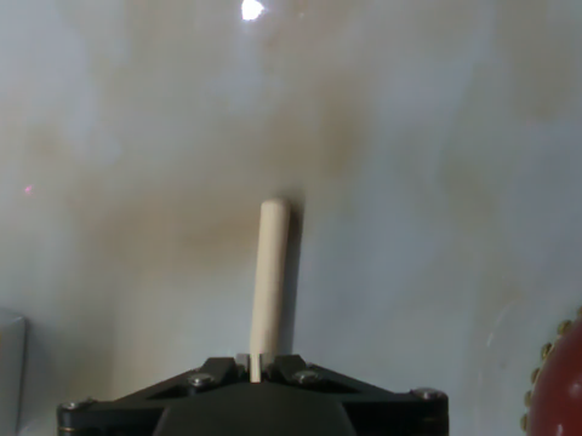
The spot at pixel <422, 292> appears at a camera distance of 299 millimetres.
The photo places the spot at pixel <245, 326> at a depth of 295 millimetres.
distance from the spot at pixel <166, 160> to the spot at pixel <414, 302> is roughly 153 millimetres
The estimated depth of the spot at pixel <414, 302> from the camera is 299 millimetres.
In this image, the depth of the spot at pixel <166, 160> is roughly 291 millimetres.
